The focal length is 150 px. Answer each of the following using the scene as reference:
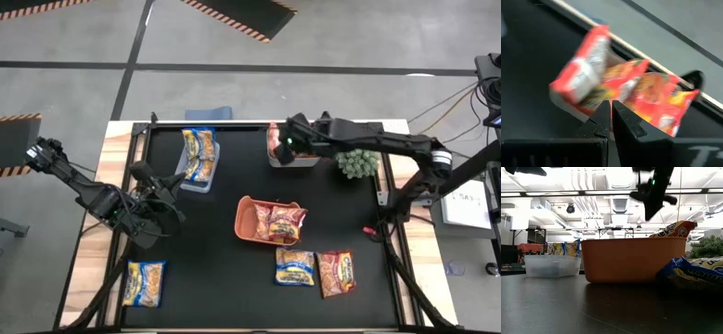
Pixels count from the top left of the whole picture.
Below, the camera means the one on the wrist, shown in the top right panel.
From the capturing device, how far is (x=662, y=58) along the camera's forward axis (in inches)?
56.56

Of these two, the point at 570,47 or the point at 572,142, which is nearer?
the point at 572,142

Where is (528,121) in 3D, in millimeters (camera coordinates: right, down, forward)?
(-161, 73, 278)

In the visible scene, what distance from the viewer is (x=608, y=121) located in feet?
0.242

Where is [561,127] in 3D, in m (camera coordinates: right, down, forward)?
(-0.100, 0.087, 0.290)

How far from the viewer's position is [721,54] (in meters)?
1.631

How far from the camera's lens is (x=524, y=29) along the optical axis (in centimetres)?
33.0

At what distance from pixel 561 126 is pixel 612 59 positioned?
0.552ft

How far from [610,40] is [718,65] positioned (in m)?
1.603

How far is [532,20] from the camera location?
342mm

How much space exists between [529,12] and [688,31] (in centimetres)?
164.9

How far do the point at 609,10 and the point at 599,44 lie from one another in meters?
1.404

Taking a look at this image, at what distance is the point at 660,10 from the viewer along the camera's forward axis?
161.2 cm

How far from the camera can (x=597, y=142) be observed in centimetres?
3.7

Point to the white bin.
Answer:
[564,100]

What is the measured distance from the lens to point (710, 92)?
145.3cm

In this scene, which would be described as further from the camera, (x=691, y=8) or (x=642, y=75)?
(x=691, y=8)
